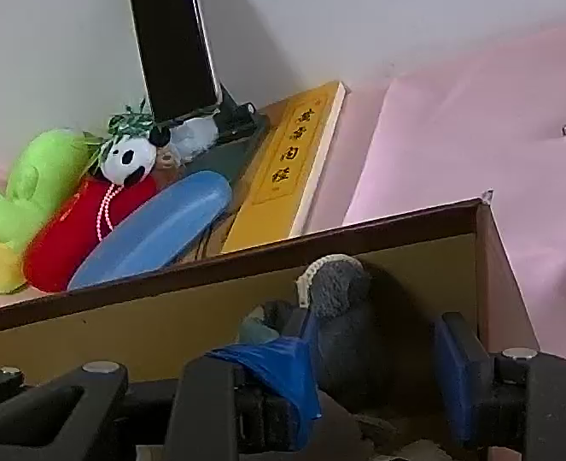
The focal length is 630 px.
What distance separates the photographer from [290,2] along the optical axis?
0.515 metres

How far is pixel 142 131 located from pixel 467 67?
0.912ft

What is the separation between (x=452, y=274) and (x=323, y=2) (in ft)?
1.259

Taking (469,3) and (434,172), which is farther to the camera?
(469,3)

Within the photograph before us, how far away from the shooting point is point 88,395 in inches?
3.37

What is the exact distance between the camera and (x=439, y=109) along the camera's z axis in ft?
1.481

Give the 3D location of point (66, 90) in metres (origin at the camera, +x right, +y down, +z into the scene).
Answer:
(-0.231, -0.140, 0.629)

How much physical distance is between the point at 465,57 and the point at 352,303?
1.212ft

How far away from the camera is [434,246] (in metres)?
0.180

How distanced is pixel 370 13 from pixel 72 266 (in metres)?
0.331

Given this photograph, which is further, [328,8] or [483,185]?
[328,8]

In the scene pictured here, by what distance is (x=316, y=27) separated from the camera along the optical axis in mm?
525

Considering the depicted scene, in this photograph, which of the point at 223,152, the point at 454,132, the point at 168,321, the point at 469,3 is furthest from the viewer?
the point at 223,152

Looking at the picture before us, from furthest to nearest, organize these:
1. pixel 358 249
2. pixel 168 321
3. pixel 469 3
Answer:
pixel 469 3, pixel 168 321, pixel 358 249

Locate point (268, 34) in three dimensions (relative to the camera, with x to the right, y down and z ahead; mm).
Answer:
(-15, -171, 542)

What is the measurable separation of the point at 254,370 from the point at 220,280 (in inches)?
5.13

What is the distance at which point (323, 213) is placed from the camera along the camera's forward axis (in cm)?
42.3

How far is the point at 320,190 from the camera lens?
448 mm

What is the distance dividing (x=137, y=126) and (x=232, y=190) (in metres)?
0.115

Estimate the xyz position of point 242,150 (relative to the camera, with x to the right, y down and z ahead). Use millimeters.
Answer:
(-35, -66, 532)

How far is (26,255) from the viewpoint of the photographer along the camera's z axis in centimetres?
55.6

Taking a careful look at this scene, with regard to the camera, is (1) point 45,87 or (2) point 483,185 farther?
(1) point 45,87

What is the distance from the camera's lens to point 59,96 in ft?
2.090
